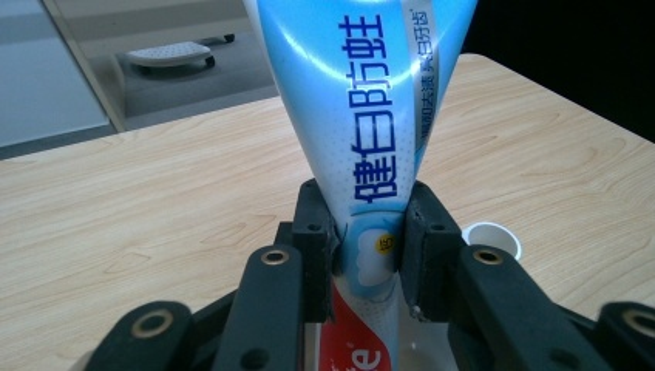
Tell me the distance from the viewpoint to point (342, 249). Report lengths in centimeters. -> 9.0 cm.
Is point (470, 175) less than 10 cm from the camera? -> Nope.
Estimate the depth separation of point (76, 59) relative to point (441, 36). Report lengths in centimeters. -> 111.6 cm.
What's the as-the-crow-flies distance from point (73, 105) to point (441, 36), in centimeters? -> 158.3 cm.
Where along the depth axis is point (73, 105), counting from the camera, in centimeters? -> 127.5 cm.
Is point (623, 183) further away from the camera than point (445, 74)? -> Yep.
